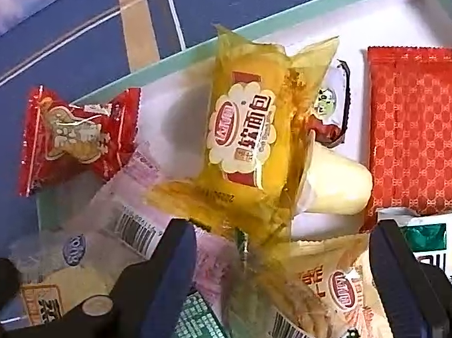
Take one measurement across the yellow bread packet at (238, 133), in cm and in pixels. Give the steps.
Physical size ≈ 9.5 cm
Endpoints: (213, 230), (263, 44)
Size in pixels = √((263 − 213)² + (230 − 44)²) = 193 px
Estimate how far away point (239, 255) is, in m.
0.194
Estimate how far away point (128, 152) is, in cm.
24.5
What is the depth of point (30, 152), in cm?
23.0
